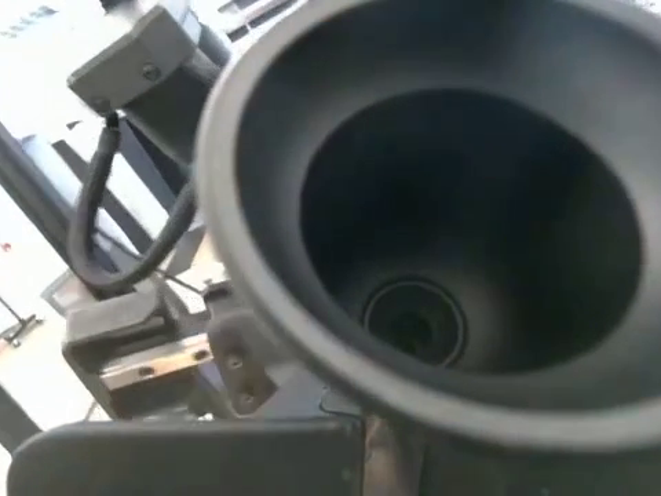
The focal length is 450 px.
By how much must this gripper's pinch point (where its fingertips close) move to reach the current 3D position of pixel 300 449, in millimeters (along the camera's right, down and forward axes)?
(-12, -3, -74)

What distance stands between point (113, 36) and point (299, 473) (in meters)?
0.191

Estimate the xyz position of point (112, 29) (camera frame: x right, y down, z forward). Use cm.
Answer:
(-8.9, -8.9, 18.0)

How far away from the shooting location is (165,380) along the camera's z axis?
6.51 inches

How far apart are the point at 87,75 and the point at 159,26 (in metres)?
0.034

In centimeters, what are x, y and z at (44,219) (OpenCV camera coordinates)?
(-31.8, -3.1, 48.9)

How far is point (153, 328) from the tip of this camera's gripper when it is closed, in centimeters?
8.8

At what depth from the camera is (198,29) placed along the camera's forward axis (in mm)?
190

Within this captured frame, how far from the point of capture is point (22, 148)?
1.561 feet

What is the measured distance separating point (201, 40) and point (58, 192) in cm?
39.6

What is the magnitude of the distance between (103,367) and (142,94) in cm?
10.9

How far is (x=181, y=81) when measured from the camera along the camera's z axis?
0.184 meters

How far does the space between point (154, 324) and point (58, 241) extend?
0.421 meters

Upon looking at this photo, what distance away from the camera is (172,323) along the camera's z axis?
0.532 feet

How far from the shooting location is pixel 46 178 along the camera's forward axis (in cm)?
48.9

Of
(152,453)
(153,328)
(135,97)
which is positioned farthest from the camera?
(135,97)

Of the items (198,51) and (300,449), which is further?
(198,51)

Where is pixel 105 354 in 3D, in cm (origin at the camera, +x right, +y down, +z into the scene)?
(-7.9, 3.8, 15.5)

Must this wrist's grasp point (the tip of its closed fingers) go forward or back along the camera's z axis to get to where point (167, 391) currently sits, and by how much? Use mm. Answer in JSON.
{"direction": "forward", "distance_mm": 60}

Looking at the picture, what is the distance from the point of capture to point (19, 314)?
4.817 m

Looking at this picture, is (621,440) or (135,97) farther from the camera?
(135,97)

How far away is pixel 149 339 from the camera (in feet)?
0.524

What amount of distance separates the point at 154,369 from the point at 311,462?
0.144m

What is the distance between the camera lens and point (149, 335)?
158 mm

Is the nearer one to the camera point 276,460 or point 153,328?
point 276,460

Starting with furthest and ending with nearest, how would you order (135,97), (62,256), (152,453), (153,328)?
(62,256) → (135,97) → (153,328) → (152,453)
